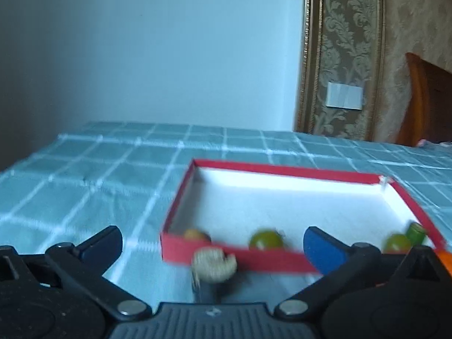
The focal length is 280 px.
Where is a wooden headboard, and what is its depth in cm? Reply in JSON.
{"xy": [448, 118], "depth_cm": 108.9}
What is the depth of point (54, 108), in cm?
81.7
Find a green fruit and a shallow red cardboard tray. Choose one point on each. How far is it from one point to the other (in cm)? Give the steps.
Green fruit: at (263, 240), depth ≈ 24.5 cm
Shallow red cardboard tray: at (176, 250), depth ≈ 23.9 cm
Gap in the image plane ≈ 7.9 cm
Depth gap = 24.5 - 23.9 = 0.6 cm
Straight-line distance = sqrt(gap in the image plane^2 + depth gap^2) = sqrt(7.9^2 + 0.6^2) = 7.9 cm
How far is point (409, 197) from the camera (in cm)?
32.8
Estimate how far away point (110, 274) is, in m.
0.229
